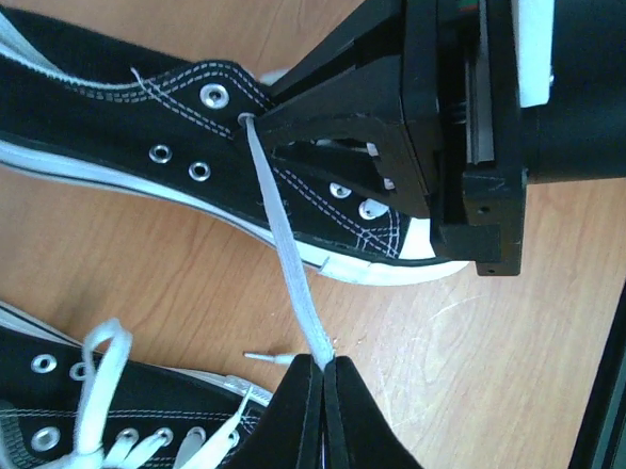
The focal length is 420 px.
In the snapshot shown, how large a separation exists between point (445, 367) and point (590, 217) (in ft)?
0.562

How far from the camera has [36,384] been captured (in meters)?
0.202

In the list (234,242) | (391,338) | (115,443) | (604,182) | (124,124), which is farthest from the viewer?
(604,182)

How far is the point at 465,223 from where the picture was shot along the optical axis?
0.115 metres

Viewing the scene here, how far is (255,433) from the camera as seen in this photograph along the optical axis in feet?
0.203

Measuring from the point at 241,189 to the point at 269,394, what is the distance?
5.36 inches

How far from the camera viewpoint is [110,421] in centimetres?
20.8

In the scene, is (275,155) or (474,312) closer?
(275,155)

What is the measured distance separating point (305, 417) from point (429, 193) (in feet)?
0.299

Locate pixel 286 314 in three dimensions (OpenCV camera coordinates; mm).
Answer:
(-17, 51, 268)

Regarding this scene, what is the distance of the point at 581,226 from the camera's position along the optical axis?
325 mm

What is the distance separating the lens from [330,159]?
6.35 inches

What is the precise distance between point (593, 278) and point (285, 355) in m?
0.251

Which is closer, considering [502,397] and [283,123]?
[283,123]

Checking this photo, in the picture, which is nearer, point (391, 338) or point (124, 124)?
point (124, 124)

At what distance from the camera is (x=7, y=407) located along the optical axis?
19.4 cm

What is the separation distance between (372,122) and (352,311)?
185mm

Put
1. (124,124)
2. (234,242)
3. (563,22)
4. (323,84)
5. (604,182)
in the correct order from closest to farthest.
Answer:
(563,22) → (323,84) → (124,124) → (234,242) → (604,182)

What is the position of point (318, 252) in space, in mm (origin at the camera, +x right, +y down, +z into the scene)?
(2, 8, 191)

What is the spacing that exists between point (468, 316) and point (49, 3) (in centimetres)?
33.6

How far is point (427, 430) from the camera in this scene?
285 mm

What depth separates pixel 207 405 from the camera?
0.733ft

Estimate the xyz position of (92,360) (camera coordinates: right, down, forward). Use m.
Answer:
(-0.109, 0.063, 0.207)
